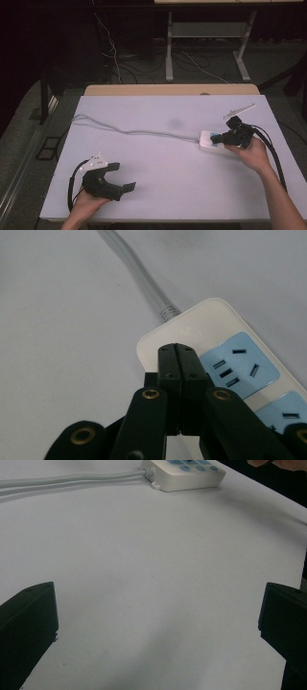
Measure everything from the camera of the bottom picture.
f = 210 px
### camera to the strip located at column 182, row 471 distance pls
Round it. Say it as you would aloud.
thirty-three centimetres

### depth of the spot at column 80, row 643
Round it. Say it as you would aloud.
fourteen centimetres

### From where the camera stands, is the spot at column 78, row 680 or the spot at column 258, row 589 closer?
the spot at column 78, row 680

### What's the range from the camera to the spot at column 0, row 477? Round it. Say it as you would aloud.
twenty-two centimetres

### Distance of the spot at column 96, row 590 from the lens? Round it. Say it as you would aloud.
seventeen centimetres

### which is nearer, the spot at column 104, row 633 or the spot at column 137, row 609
the spot at column 104, row 633

